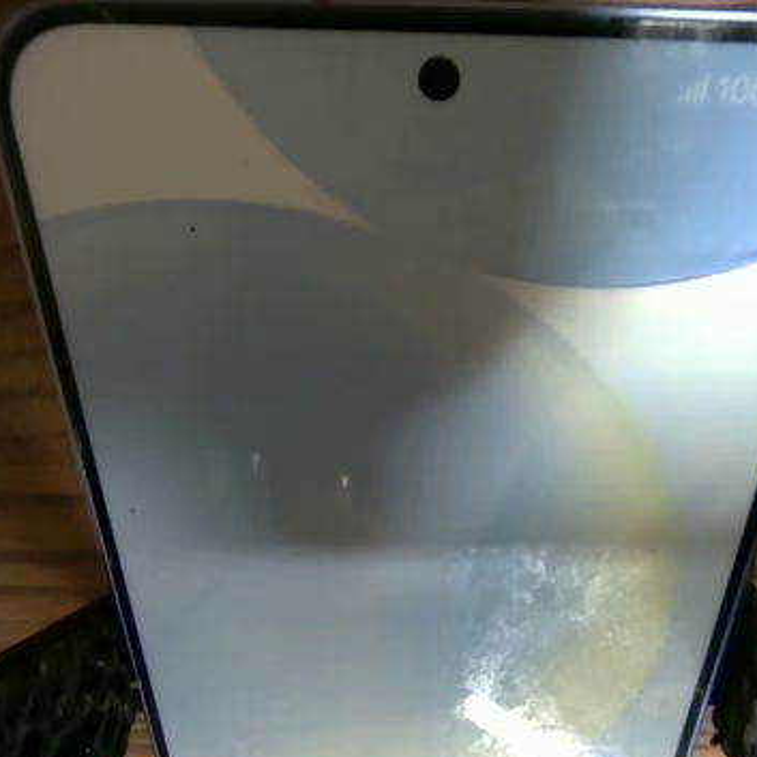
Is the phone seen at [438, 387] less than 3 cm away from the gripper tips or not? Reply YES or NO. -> NO
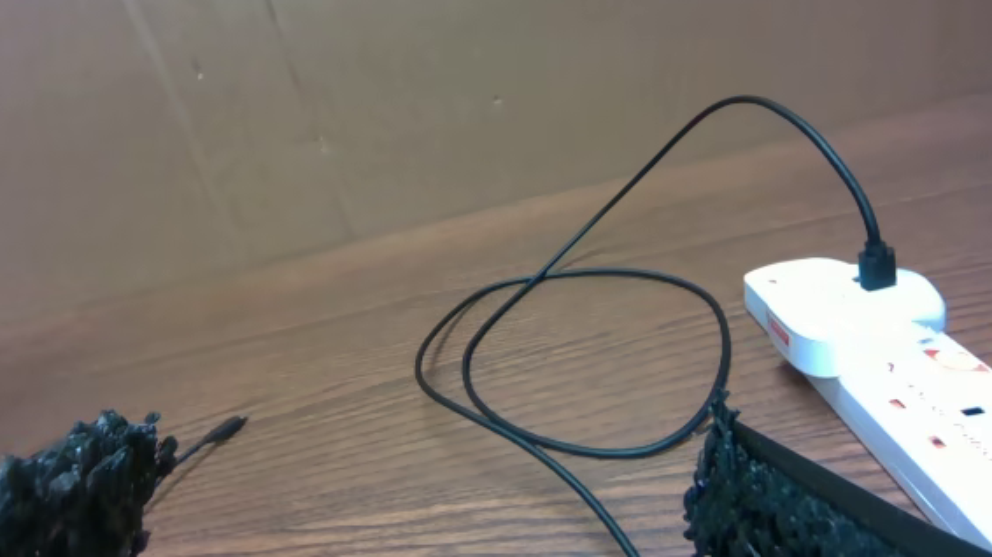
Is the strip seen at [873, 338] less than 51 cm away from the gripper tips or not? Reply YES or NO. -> YES
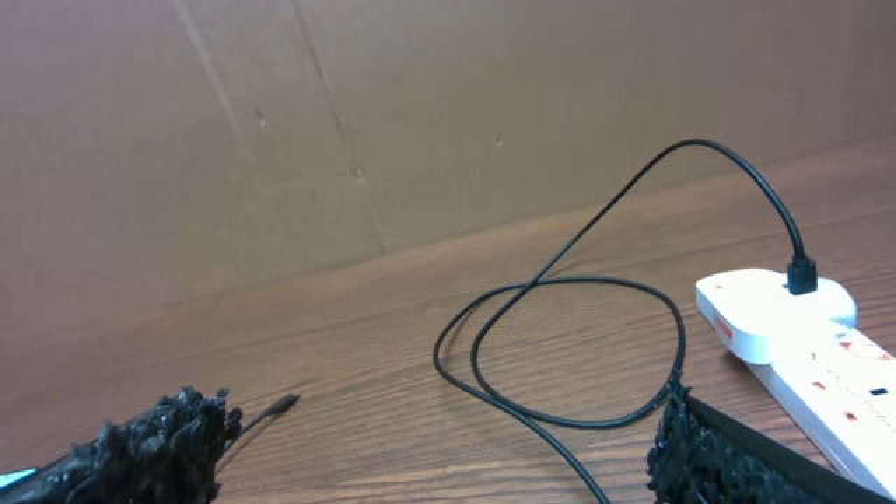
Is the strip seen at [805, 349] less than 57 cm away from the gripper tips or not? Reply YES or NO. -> YES
